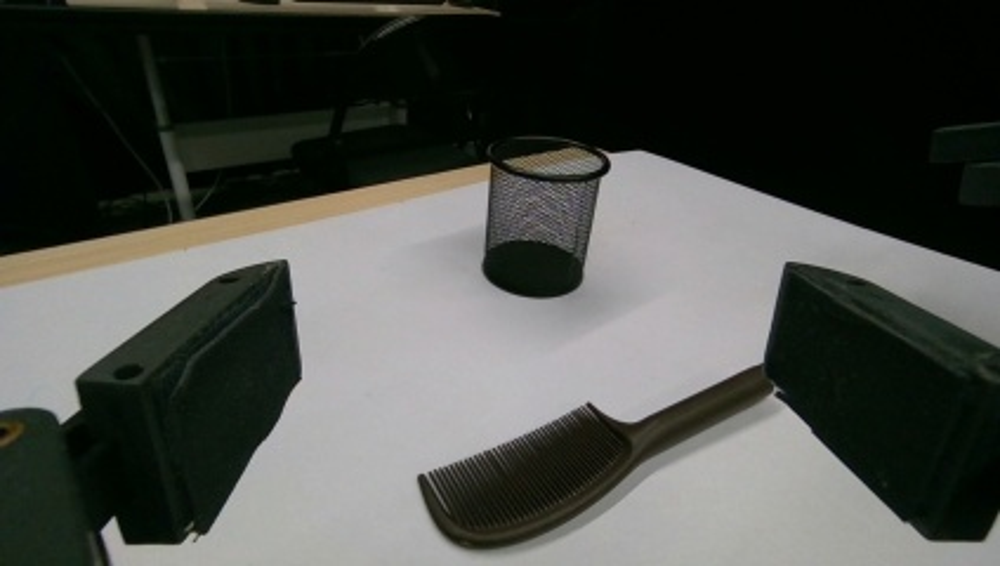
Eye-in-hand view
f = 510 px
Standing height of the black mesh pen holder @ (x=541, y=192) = 10 centimetres.
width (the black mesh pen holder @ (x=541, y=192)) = 7 centimetres.
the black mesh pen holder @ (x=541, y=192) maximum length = 12 centimetres.
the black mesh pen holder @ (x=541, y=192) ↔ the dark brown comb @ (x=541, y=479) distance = 19 centimetres.
